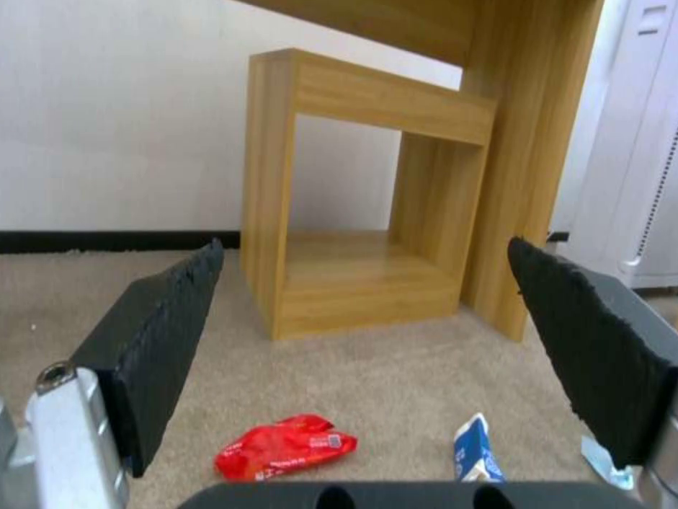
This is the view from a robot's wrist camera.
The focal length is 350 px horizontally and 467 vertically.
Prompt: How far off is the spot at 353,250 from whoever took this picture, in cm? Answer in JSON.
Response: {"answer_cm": 107.8}

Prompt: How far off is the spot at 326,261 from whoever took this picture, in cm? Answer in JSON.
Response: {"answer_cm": 96.8}

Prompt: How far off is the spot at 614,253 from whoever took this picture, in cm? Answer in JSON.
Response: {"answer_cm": 135.1}

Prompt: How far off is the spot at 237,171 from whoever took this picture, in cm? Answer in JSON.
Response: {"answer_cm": 112.9}

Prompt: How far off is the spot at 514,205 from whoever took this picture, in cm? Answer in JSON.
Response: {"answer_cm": 92.1}

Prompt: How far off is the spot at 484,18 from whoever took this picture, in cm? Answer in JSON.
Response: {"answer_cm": 100.3}

